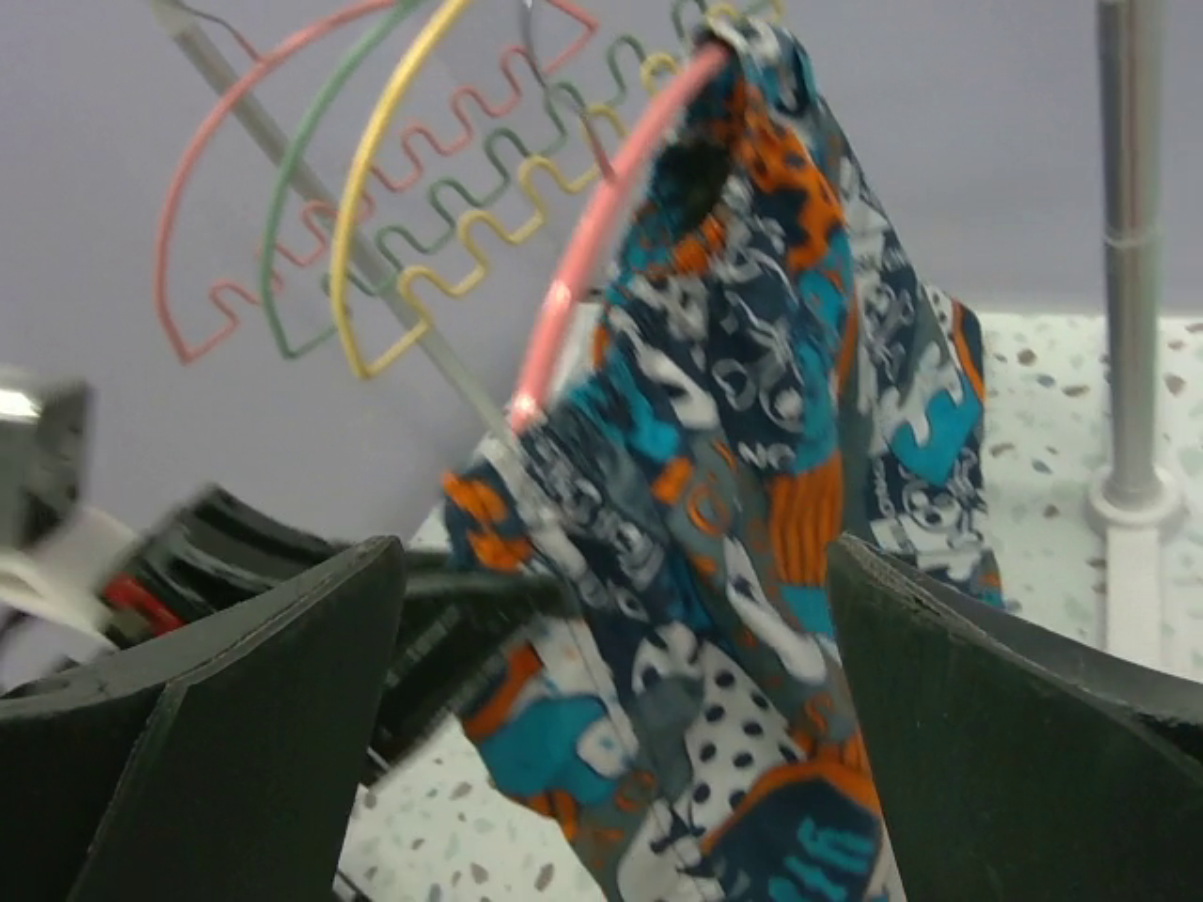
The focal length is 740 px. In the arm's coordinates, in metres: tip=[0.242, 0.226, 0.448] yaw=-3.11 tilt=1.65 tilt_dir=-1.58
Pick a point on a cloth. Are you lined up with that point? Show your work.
Cloth: at (779, 399)
Going straight down, the gripper lands: below the picture
Offset right in the picture: about 0.026 m
Offset up in the picture: about 0.137 m
Picture right, in the arm's axes = (cos(yaw), sin(yaw)) = (cos(-3.11), sin(-3.11)) = (-1.000, -0.032)
Picture up, in the arm's axes = (-sin(yaw), cos(yaw)) = (0.032, -1.000)
Move = offset right * picture right + offset up * picture up = 0.026 * (-1.000, -0.032) + 0.137 * (0.032, -1.000) = (-0.022, -0.138) m
New position = tip + move = (0.242, 0.226) + (-0.022, -0.138) = (0.220, 0.088) m
Distance to move = sqrt((-0.022)^2 + (-0.138)^2) = 0.140 m
Lined up (within 0.02 m)? 0.140 >= 0.02, so no
